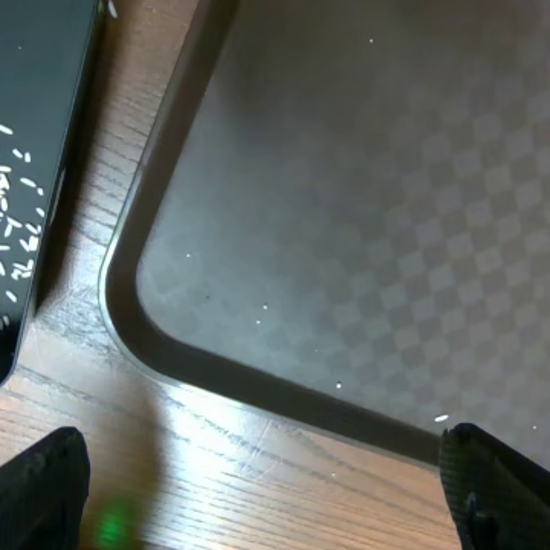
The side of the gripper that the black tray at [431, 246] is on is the right.
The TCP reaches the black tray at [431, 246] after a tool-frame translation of 8.0 cm to the right, 2.1 cm down and 15.1 cm forward.
